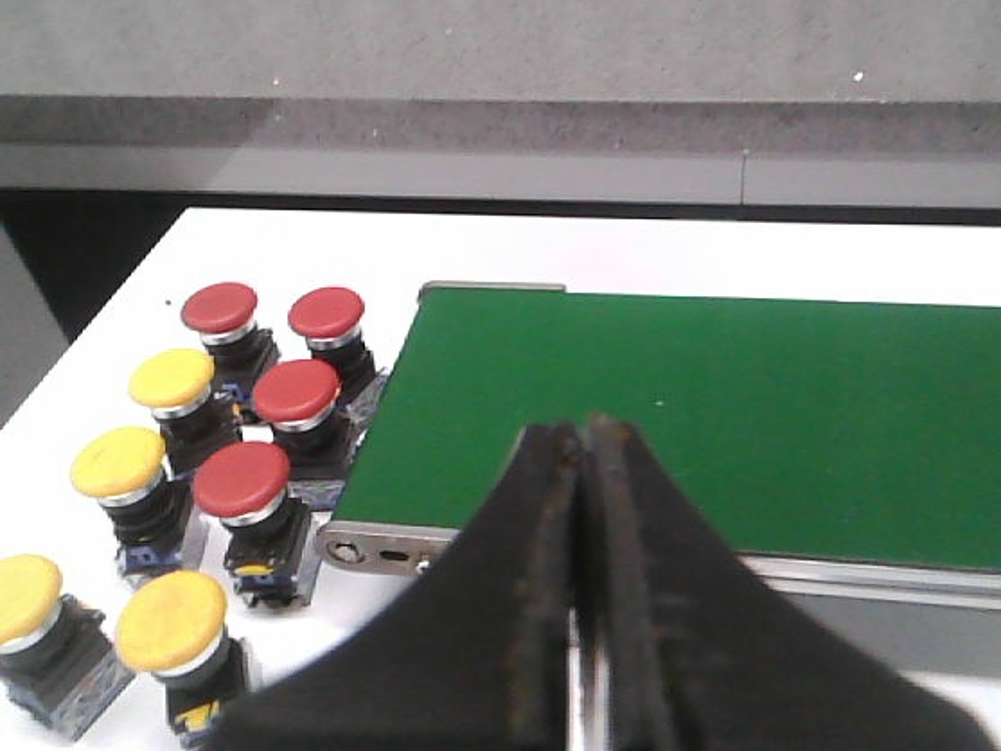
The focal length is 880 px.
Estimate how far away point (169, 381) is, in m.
0.413
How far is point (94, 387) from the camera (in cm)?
52.0
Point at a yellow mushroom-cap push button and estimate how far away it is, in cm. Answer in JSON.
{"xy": [62, 671], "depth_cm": 34.4}
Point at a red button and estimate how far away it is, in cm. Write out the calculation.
Pixel: (241, 477)
Opposite edges: (194, 479), (286, 479)
Size in pixels = 286 - 194 = 92 px
Physical size ~ 3.8 cm
Distance = focal length * physical size / size in pixels = 880 * 3.8 / 92 = 36.3 cm
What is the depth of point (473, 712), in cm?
5.8
